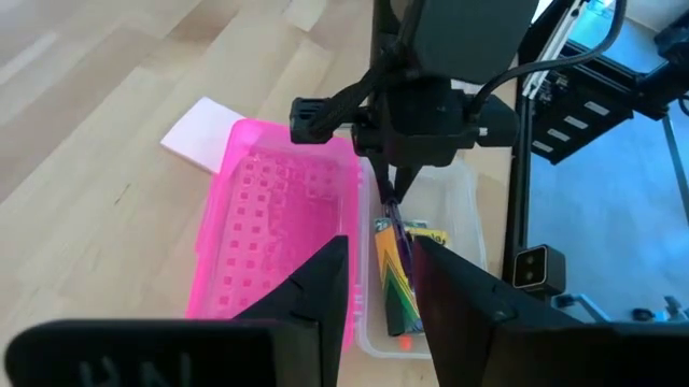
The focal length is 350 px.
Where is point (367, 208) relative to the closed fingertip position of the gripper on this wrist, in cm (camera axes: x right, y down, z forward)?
(1.1, -0.8, 25.1)

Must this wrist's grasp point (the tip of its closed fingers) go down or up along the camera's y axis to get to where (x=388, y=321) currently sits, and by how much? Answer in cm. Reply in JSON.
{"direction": "down", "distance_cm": 9.5}

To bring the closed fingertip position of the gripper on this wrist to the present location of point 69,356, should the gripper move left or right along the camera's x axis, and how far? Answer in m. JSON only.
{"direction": "left", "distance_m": 0.039}

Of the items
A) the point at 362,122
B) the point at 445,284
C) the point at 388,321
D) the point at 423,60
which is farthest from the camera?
the point at 388,321

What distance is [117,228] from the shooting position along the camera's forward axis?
1.002ft

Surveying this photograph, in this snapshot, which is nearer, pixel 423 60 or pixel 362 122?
pixel 423 60

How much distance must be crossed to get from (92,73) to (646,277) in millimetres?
2079

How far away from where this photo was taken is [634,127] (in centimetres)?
212.5

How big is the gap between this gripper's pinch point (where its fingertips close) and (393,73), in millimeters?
164

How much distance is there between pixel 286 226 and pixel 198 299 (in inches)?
4.01

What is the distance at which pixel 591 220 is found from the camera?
63.89 inches

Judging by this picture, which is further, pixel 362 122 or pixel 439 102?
pixel 362 122

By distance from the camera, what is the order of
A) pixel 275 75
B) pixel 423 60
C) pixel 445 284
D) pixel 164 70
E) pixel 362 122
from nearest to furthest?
pixel 445 284 → pixel 423 60 → pixel 362 122 → pixel 164 70 → pixel 275 75

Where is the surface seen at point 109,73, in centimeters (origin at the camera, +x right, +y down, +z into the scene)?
(-25.6, -13.3, 37.1)

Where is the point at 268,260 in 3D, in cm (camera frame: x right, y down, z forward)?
(-7.4, 6.0, 32.5)

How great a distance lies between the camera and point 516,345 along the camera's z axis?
0.051 meters

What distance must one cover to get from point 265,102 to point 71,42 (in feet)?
0.702

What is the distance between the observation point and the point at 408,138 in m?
0.219

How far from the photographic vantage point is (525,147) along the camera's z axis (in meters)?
0.504

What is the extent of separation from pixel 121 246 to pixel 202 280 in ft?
0.250

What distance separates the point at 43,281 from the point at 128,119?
16.7cm

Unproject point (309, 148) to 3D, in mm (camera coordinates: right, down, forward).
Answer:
(-43, -54, 390)

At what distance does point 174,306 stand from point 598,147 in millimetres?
2253

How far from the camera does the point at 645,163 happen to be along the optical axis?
1.971 meters

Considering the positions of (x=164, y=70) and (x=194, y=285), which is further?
(x=164, y=70)

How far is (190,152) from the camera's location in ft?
1.158

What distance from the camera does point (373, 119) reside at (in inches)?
10.76
